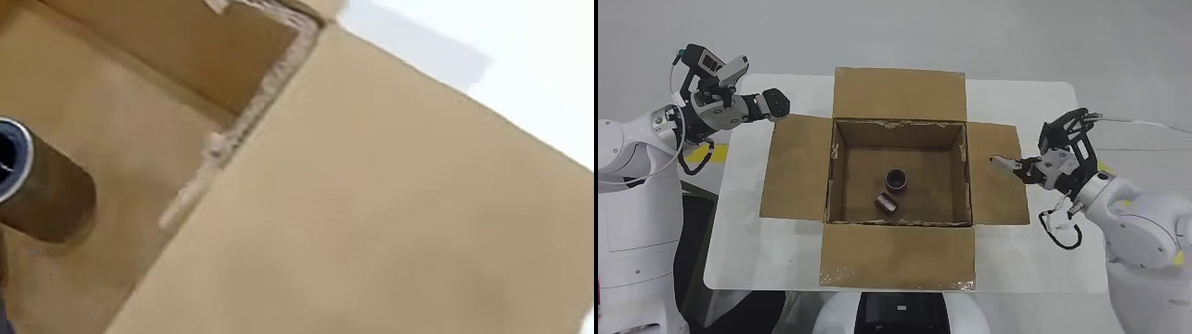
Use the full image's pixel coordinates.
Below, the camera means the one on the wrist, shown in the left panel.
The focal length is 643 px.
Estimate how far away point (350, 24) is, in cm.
41.2
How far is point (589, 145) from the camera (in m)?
0.354
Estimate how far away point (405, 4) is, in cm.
41.1
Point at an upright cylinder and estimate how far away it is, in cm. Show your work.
Location: (21, 181)
Edge pixels: (3, 223), (42, 139)
Size in pixels = √((42 − 3)² + (223 − 139)²) = 93 px
True size ≈ 4.8 cm
Depth = focal length × true size / size in pixels = 643 × 4.8 / 93 = 33.2 cm
